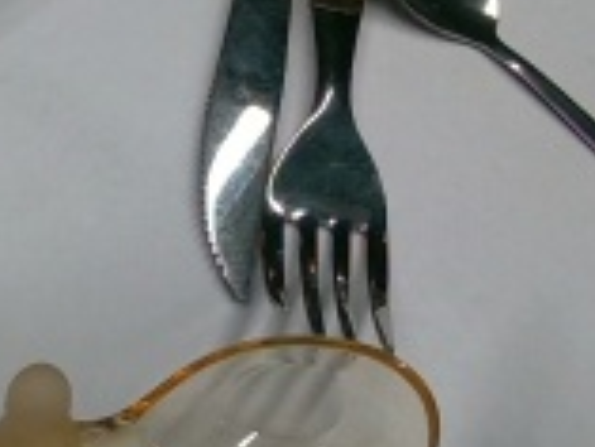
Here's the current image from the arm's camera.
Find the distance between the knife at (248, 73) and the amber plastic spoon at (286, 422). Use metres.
I get 0.08 metres.
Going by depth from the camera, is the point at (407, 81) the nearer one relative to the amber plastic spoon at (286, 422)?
No
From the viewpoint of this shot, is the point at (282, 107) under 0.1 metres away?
No
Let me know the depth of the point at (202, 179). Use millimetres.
Approximately 162 millimetres.
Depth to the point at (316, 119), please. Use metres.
I'd estimate 0.18 metres.
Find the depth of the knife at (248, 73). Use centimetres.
18 centimetres, roughly.
